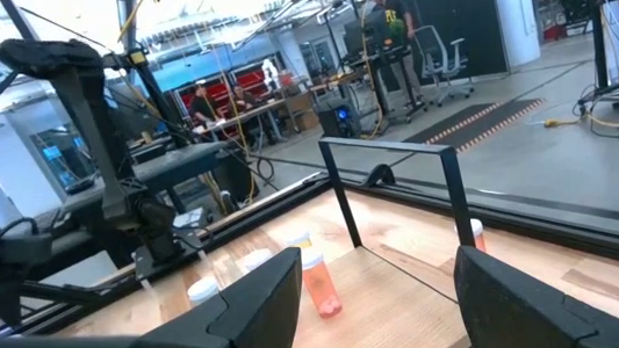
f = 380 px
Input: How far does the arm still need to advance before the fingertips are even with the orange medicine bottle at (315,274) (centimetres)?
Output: Around 21.0 cm
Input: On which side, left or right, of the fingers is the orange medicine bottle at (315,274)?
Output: Left
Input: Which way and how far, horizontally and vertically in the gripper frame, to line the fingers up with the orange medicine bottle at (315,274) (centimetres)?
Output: 3.8 cm left / 13.5 cm down
